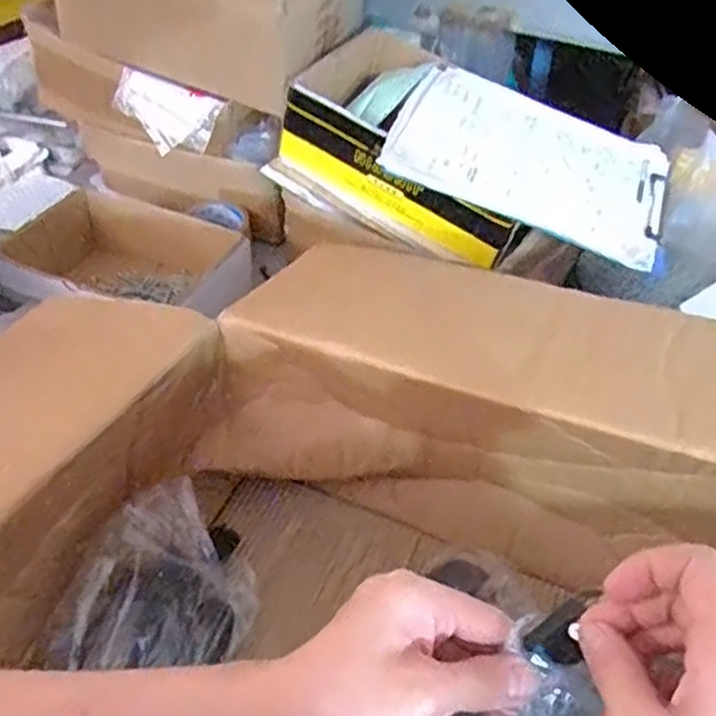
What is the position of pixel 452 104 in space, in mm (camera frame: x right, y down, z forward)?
(110, -295, 838)

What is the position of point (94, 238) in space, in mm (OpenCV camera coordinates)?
(-342, -155, 936)

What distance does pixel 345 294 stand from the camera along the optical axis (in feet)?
2.10

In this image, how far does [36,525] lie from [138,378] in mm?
121

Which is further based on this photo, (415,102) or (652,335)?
(415,102)

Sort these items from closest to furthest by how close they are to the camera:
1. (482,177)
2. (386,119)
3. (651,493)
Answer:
(651,493), (482,177), (386,119)

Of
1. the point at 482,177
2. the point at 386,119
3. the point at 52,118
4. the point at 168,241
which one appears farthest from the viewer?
the point at 52,118

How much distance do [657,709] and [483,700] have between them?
0.250 feet

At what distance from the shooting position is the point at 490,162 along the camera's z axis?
0.78 m

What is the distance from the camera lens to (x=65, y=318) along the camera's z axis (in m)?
0.62

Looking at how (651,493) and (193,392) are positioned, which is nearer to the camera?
(651,493)

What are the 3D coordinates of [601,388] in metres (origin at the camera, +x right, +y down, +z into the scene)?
(0.179, 0.022, 0.531)

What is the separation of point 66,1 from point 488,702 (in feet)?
2.97

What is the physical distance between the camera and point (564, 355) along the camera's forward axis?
0.56 m

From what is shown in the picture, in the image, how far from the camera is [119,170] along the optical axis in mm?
1012

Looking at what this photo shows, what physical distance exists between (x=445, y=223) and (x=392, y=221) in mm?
63

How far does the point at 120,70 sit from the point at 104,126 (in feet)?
0.33

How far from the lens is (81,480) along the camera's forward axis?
507mm

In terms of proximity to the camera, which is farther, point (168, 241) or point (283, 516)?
point (168, 241)

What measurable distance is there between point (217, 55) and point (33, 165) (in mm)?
452

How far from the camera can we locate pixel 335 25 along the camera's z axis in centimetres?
88.9

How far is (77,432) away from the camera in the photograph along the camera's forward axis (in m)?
0.49

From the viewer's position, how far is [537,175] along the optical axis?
77.9 centimetres
